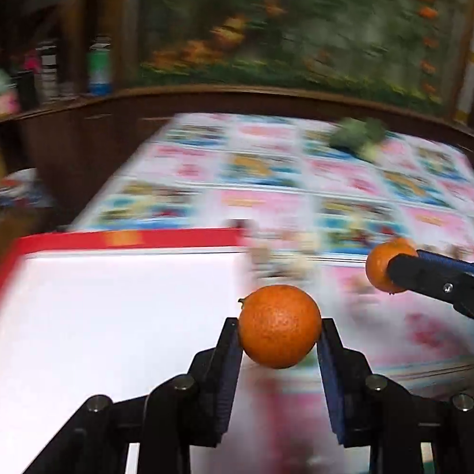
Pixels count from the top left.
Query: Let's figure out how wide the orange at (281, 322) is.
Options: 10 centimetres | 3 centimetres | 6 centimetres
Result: 3 centimetres
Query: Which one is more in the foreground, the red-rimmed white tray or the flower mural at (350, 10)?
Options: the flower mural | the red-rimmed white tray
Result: the red-rimmed white tray
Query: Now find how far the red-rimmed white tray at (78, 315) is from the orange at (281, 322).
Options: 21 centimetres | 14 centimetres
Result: 21 centimetres
